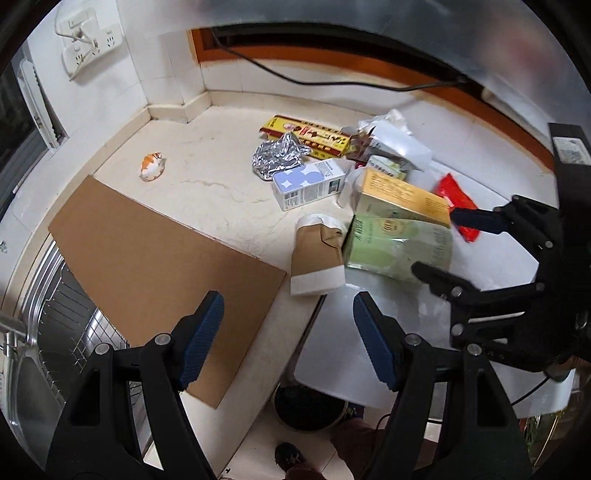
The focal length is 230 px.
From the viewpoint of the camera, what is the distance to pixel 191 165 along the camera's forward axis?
0.36m

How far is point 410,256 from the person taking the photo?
19.5cm

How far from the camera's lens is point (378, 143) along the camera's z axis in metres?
0.26

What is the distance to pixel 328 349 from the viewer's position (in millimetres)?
208

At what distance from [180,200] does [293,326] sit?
9.72 inches

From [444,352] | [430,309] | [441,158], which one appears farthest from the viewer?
[441,158]

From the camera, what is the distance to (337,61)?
0.29 m

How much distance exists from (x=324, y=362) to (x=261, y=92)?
48.7 centimetres

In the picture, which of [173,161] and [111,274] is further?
[173,161]

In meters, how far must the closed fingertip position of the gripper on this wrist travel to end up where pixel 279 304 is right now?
0.11

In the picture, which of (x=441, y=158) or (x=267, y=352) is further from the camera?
(x=441, y=158)

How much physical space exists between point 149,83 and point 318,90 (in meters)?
0.44

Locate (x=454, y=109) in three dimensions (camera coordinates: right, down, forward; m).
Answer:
(0.268, -0.201, 0.253)

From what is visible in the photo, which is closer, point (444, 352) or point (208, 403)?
point (444, 352)

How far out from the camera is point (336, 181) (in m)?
0.28

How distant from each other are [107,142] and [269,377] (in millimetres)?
646

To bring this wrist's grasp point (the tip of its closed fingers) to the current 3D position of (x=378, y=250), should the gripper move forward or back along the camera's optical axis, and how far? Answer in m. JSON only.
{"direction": "forward", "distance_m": 0.073}

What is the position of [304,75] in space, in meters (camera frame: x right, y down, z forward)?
(0.027, -0.288, 0.343)

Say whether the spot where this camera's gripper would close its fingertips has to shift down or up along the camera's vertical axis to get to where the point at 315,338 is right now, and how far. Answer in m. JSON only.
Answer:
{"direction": "down", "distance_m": 0.074}

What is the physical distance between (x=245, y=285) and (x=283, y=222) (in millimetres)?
93

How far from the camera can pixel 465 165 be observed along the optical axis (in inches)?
12.50

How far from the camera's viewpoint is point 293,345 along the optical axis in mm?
211

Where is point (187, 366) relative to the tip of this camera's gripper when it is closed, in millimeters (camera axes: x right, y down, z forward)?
(-37, 14, -65)

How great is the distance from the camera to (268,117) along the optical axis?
420 millimetres

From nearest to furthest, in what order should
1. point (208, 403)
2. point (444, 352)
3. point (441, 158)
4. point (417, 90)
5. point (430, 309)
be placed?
1. point (444, 352)
2. point (208, 403)
3. point (430, 309)
4. point (417, 90)
5. point (441, 158)

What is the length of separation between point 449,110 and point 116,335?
0.60m

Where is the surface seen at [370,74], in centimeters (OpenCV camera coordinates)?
(13.2, -25.9, 28.6)
